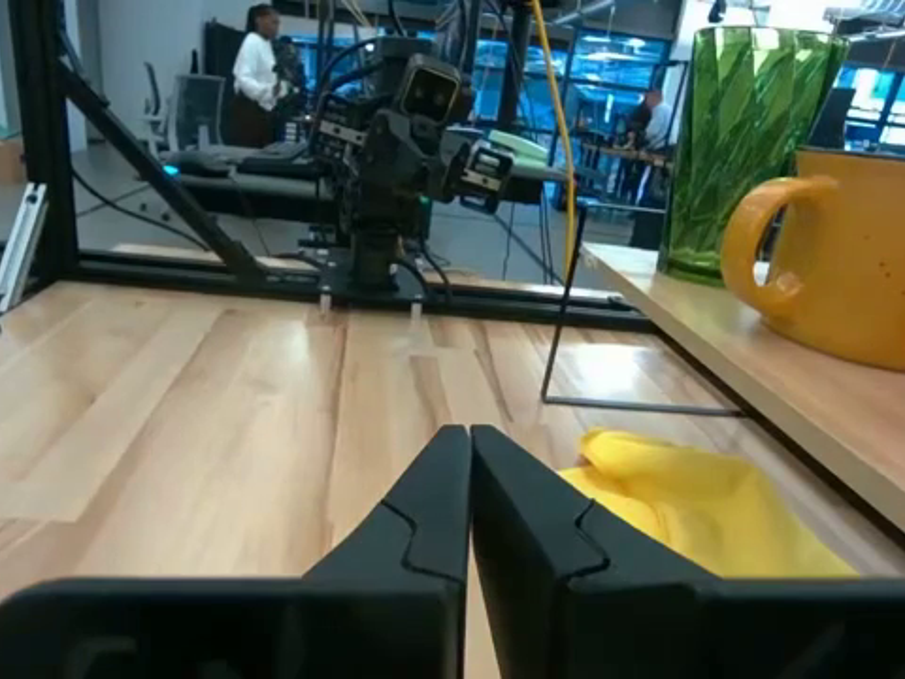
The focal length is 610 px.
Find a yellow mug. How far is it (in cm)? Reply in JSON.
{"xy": [881, 210], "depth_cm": 27.8}
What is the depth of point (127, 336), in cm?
57.7
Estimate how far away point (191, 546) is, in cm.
33.5
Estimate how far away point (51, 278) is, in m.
0.68
